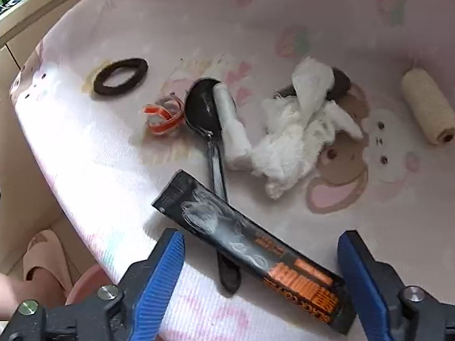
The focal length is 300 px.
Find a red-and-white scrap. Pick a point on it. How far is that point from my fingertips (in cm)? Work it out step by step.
Where the fingertips would meet: pixel (263, 240), depth ≈ 12.9 cm
Red-and-white scrap: pixel (164, 119), depth ≈ 15.4 cm
Forward = object depth - fingertip depth = 15.4 - 12.9 = 2.5 cm
Right of the fingertips ≈ -5.4 cm
Down from the fingertips ≈ -5.8 cm
Straight-line distance = √(forward² + right² + down²) = √(2.5² + (-5.4)² + (-5.8)²) = 8.3 cm
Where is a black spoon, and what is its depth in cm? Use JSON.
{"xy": [204, 109], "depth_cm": 15.7}
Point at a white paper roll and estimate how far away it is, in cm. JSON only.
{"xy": [233, 124], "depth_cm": 15.0}
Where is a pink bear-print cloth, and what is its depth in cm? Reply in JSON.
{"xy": [454, 220], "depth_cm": 13.1}
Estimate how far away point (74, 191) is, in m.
0.139
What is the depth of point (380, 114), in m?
0.171
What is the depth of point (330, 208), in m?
0.137
